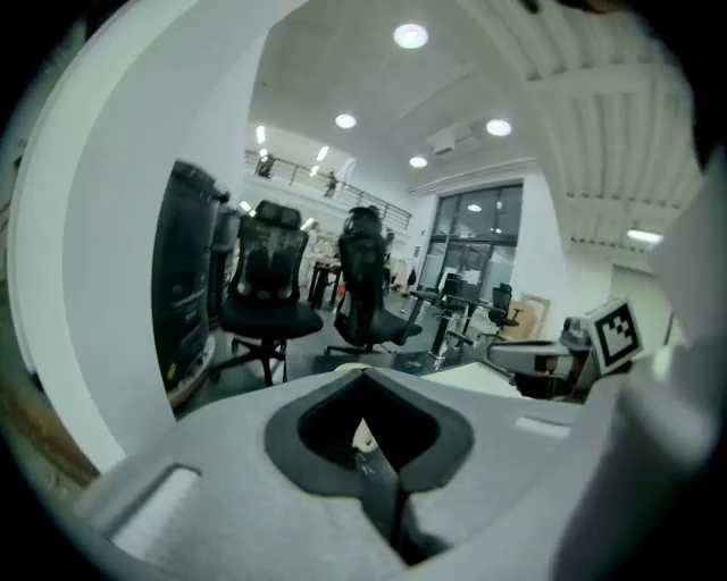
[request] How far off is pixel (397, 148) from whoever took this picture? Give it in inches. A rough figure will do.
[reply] approx. 202 in
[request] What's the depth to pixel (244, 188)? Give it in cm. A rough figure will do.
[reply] approx. 430 cm
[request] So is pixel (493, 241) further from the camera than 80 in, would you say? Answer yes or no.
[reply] yes
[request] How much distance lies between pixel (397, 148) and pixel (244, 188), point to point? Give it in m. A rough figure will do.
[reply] approx. 5.35 m
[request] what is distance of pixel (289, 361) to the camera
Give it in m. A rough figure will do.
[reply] approx. 0.36 m
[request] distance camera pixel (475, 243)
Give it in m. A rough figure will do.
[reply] approx. 4.99 m
